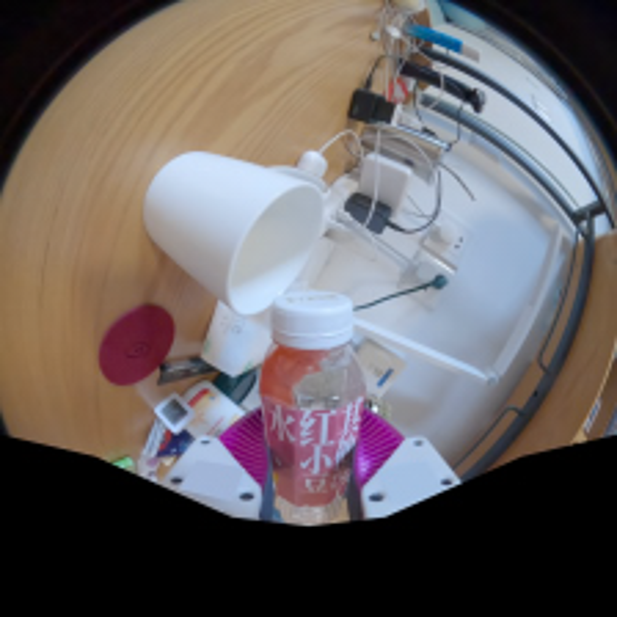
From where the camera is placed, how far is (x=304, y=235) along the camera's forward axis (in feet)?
0.476

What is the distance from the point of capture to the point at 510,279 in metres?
0.341

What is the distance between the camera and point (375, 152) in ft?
0.825

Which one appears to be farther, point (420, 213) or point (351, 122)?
point (420, 213)

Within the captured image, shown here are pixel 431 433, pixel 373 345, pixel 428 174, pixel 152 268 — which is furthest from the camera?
pixel 431 433

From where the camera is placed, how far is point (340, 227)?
1.020ft

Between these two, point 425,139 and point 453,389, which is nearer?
point 425,139

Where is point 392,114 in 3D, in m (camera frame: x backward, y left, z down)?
(-0.199, -0.097, -0.226)

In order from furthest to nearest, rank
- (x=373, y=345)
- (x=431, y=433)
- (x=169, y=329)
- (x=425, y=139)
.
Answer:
(x=431, y=433) → (x=373, y=345) → (x=425, y=139) → (x=169, y=329)

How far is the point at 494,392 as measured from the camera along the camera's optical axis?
14.27 inches

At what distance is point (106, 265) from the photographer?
106mm

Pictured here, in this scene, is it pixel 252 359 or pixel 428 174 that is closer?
pixel 252 359

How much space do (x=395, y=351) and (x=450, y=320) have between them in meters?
0.120

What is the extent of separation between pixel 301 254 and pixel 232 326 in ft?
0.442

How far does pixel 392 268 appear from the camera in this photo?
41.0 centimetres

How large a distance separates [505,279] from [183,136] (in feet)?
1.702

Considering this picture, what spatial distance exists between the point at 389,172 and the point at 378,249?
157 millimetres

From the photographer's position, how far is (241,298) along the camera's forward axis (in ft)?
0.412

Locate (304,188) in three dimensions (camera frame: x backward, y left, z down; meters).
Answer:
(-0.101, 0.002, -0.055)

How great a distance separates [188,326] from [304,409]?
7.23 inches

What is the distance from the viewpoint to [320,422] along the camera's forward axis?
0.287 ft

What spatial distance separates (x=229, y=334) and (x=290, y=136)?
210 millimetres

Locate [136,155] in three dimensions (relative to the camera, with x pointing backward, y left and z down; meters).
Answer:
(-0.083, 0.094, -0.083)
